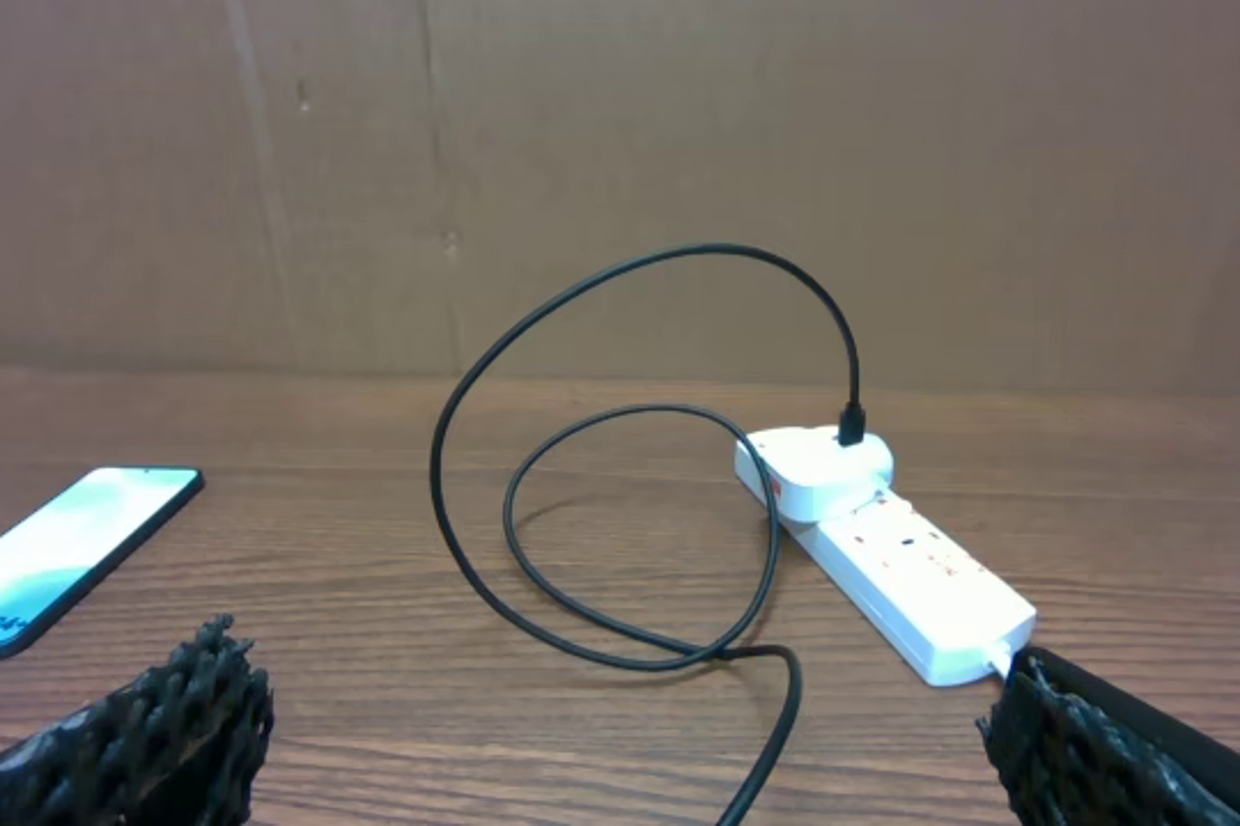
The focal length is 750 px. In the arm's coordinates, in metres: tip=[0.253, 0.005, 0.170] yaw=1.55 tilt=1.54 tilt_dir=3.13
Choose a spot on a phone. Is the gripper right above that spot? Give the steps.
Phone: pixel (1, 597)
Where the gripper would land: below the picture
Error right in the picture ~ -0.321 m
Error up in the picture ~ 0.214 m
Picture right, in the arm's axes = (cos(yaw), sin(yaw)) = (cos(1.55), sin(1.55)) = (0.021, 1.000)
Picture up, in the arm's axes = (-sin(yaw), cos(yaw)) = (-1.000, 0.021)
Move = error right * picture right + error up * picture up = -0.321 * (0.021, 1.000) + 0.214 * (-1.000, 0.021) = (-0.221, -0.317) m
New position = tip + move = (0.253, 0.005) + (-0.221, -0.317) = (0.032, -0.312) m
Distance to move = sqrt((-0.221)**2 + (-0.317)**2) = 0.386 m
Lined up (within 0.02 m)? 0.386 >= 0.02, so no
